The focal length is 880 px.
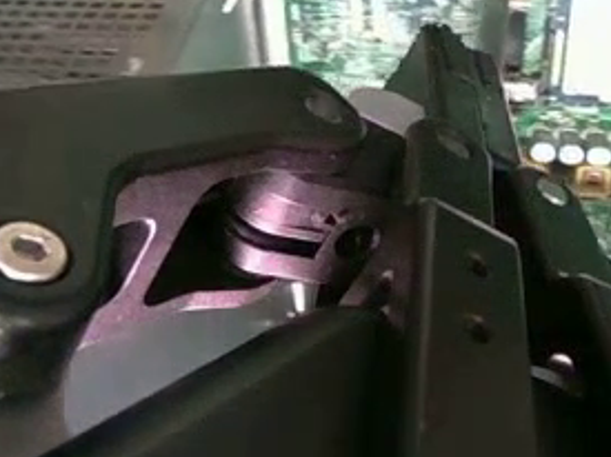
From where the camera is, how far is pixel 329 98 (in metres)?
0.116

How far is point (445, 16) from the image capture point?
21.3 cm

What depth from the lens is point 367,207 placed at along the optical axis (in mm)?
115

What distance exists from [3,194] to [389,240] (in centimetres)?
4.4

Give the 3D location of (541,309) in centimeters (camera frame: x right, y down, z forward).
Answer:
(2.9, 1.0, 10.6)

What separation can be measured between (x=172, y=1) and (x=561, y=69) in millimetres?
97

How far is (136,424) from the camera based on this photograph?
2.75 inches

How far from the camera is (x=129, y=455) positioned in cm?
6.6

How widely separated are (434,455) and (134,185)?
41mm

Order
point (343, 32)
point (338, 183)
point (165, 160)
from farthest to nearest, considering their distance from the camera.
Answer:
point (343, 32)
point (338, 183)
point (165, 160)

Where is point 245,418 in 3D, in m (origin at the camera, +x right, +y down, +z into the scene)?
(-0.005, 0.015, 0.073)

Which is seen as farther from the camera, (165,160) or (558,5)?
(558,5)

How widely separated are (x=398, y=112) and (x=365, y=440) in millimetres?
70

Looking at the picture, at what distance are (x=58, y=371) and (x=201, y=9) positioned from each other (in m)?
0.120

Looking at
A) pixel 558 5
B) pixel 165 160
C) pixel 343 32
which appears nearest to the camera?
pixel 165 160

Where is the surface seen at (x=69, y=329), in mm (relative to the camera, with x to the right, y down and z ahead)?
(-18, 8, 72)

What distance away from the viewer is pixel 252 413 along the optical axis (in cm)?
7.4

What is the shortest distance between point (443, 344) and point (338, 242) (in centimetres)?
3.9

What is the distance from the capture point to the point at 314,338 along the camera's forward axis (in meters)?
0.085

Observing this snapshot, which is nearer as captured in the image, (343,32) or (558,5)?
(558,5)

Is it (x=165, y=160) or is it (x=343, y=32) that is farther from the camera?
(x=343, y=32)

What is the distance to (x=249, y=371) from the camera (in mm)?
78

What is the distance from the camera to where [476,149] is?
0.124 metres
